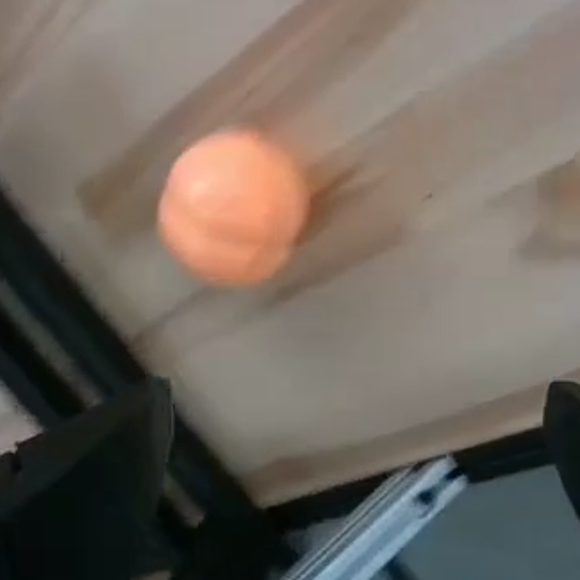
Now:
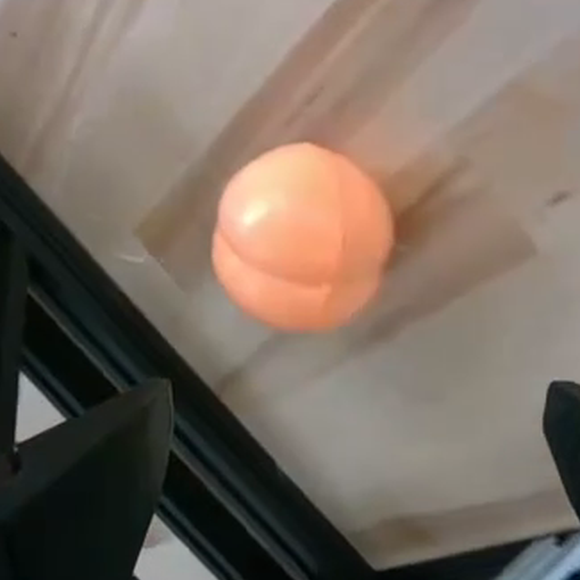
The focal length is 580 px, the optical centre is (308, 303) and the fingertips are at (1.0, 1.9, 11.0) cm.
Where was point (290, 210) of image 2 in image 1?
[229, 185]
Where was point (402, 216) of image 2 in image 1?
[315, 198]
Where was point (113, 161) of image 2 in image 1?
[60, 125]
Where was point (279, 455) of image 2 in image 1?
[185, 403]
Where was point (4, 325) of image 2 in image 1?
out of view
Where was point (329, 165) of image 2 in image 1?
[264, 151]
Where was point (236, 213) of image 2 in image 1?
[185, 183]
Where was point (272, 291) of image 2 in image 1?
[209, 250]
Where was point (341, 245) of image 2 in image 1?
[267, 217]
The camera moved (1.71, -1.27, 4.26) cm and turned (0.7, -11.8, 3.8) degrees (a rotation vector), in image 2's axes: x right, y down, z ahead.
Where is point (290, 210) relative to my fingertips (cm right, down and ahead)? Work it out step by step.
Same point in image 1: (229, 185)
Lens distortion: small
With the camera's turn undone = (229, 185) rotated by (-0.7, 11.8, -3.8) degrees = (342, 195)
Disparity in x = 342 - 290 = 52 px
Pixels from centre = 342 - 308 = 34 px
Depth = (focal length * move right - pixels from centre * move ahead) / disparity = (580 * 1.71 - 34 * 4.26) / 52 = (991.8 - 144.84) / 52 = 846.96 / 52 = 16.3 cm
Right of the camera = (x - centre x) * depth / focal length = (290 - 308) * 16.3 / 580 = -0.5 cm
Down from the camera = (y - centre y) * depth / focal length = (210 - 303) * 16.3 / 580 = -2.6 cm
From the fingertips = (right, down, depth) - fingertips = (-0.5, -2.6, 16.3) - (1.0, 1.9, 11.0) = (-1.5, -4.5, 5.3) cm
Would closing now pinch that exact spot? no
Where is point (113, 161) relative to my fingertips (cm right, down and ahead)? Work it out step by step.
Same point in image 1: (60, 125)
Lens distortion: small
With the camera's turn undone = (60, 125) rotated by (-0.7, 11.8, -3.8) degrees = (182, 156)
Disparity in x = 182 - 113 = 69 px
Pixels from centre = 182 - 308 = -126 px
Depth = (focal length * move right - pixels from centre * move ahead) / disparity = (580 * 1.71 - (-126) * 4.26) / 69 = (991.8 - (-536.76)) / 69 = 1528.56 / 69 = 22.2 cm
Right of the camera = (x - centre x) * depth / focal length = (113 - 308) * 22.2 / 580 = -7.5 cm
Down from the camera = (y - centre y) * depth / focal length = (161 - 303) * 22.2 / 580 = -5.4 cm
From the fingertips = (right, down, depth) - fingertips = (-7.5, -5.4, 22.2) - (1.0, 1.9, 11.0) = (-8.5, -7.3, 11.2) cm
Would closing now pinch that exact spot? no
